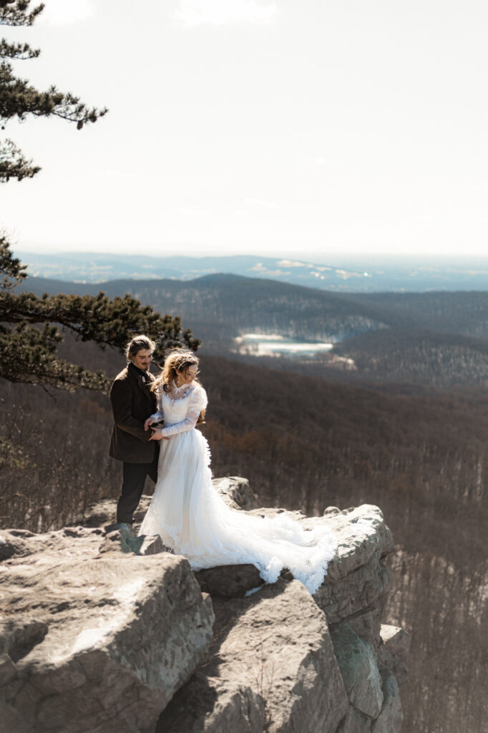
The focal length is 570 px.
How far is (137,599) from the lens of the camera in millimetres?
5992

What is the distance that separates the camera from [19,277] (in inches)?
508

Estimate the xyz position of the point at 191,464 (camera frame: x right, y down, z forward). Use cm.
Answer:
(-83, 155, 894)

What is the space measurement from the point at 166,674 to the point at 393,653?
7.90 m

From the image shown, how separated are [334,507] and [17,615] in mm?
8352

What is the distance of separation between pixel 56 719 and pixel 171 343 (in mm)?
8484

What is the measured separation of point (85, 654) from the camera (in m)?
5.36

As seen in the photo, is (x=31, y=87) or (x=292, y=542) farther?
(x=31, y=87)

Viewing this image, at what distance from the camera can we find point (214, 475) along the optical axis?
79438 mm

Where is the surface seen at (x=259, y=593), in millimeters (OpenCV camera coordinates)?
(230, 3381, 8477)

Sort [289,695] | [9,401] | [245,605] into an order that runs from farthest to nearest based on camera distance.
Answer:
1. [9,401]
2. [245,605]
3. [289,695]

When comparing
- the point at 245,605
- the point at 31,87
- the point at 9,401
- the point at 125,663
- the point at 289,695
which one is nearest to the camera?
the point at 125,663

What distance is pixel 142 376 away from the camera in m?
8.91

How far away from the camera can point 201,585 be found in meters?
8.55

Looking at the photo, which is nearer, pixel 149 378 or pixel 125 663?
pixel 125 663

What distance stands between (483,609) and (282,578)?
3227 inches

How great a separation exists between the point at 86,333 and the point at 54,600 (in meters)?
7.50

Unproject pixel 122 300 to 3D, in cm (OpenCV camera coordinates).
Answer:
(-277, -150, 1291)

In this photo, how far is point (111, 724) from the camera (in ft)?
18.4

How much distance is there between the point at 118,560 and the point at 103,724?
5.45 ft

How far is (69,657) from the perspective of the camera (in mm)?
5340

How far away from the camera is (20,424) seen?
3180 centimetres

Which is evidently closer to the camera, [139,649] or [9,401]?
[139,649]
